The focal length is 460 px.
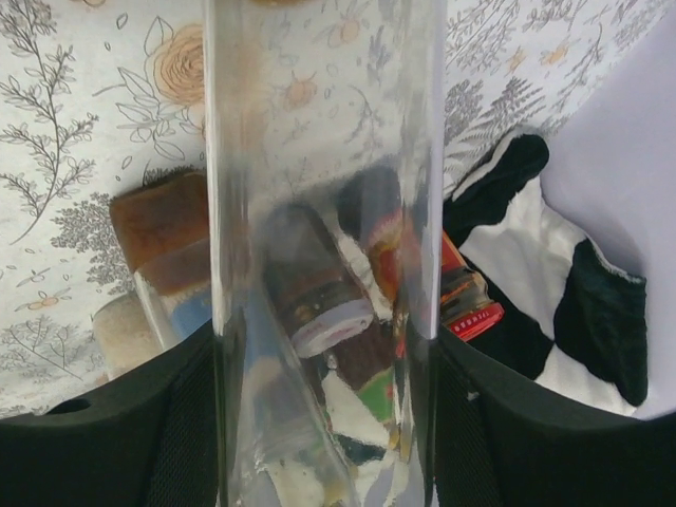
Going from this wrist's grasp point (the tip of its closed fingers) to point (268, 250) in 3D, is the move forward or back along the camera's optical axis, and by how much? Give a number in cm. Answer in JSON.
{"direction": "back", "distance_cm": 3.3}

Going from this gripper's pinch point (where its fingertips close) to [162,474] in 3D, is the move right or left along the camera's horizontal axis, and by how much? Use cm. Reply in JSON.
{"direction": "left", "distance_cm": 2.5}

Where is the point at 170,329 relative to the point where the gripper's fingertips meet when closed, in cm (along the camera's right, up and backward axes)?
(-7.8, -1.6, -6.9)

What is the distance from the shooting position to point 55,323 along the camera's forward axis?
0.306 meters

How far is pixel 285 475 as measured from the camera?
10.8 cm

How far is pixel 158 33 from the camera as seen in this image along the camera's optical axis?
16.6cm

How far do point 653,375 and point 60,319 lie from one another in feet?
1.932

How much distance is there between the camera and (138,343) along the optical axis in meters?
0.313

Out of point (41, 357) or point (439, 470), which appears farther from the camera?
point (41, 357)

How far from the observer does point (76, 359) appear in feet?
1.217

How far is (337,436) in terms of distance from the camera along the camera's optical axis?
110 mm

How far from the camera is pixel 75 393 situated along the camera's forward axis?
438mm

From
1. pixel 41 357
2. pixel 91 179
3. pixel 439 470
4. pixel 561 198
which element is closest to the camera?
pixel 439 470

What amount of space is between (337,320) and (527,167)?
382 millimetres

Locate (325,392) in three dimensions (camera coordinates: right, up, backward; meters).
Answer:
(-0.003, -0.034, -0.111)

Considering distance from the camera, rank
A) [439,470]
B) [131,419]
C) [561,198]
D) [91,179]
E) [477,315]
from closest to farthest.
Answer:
[131,419], [439,470], [91,179], [477,315], [561,198]

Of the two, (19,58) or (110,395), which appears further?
(19,58)

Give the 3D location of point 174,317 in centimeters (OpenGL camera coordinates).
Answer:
(-7.9, -3.1, -22.0)

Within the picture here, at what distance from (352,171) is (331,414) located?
0.061 metres

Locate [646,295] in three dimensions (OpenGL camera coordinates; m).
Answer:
(0.328, -0.044, -0.479)

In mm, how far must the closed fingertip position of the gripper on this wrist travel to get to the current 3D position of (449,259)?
179

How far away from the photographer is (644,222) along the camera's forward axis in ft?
1.487

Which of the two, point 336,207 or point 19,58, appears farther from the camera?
point 19,58

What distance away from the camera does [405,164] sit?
0.122m

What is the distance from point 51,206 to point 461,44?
0.233 m

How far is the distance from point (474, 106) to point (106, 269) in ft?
0.902

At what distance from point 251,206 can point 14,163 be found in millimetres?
131
